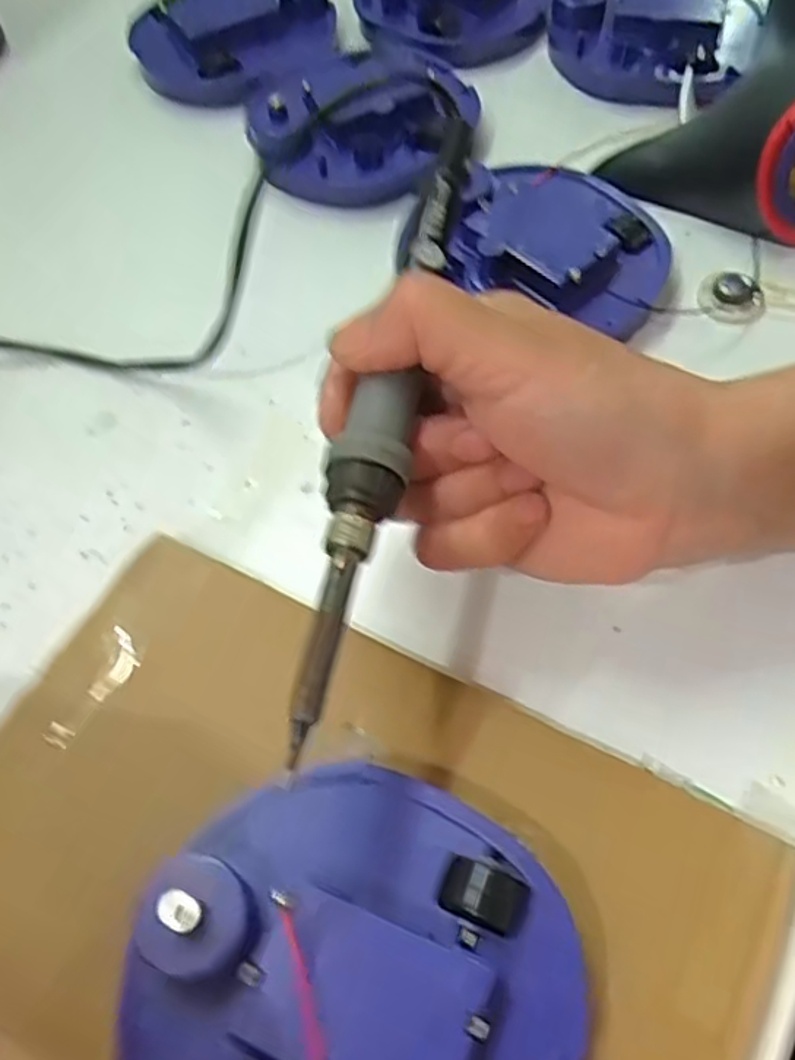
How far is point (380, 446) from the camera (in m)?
0.216
